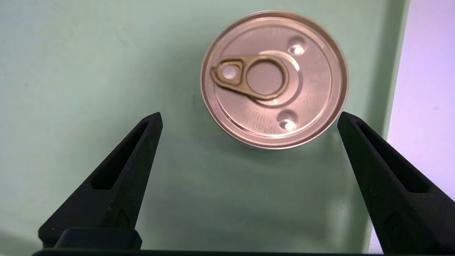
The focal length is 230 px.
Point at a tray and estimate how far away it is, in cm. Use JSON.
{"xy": [101, 57], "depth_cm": 15.4}
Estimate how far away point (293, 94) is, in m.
0.105
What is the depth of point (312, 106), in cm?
10.3
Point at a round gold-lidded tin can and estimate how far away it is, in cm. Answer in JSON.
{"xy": [274, 70], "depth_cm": 10.8}
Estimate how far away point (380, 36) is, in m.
0.144
